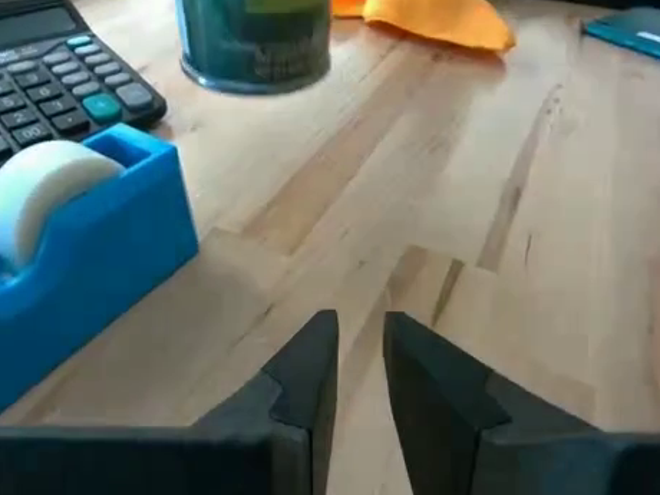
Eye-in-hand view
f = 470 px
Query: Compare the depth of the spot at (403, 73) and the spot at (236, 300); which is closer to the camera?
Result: spot at (236, 300)
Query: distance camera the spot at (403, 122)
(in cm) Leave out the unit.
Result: 32.1
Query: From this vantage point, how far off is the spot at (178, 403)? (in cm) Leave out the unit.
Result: 16.6
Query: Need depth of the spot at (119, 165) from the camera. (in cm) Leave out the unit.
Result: 17.4
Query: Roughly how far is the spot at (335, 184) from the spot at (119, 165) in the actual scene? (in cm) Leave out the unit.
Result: 12.3
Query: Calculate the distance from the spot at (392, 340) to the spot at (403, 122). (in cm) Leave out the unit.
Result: 25.2
